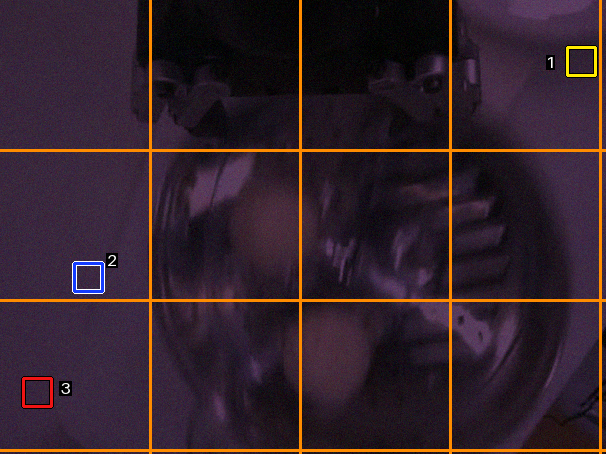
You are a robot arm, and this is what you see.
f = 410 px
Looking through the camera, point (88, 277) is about 24.9 inches away.
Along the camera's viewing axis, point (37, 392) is 27.7 inches out.
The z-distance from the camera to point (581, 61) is 15.5 inches.
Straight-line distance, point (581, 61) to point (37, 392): 35.6 inches.
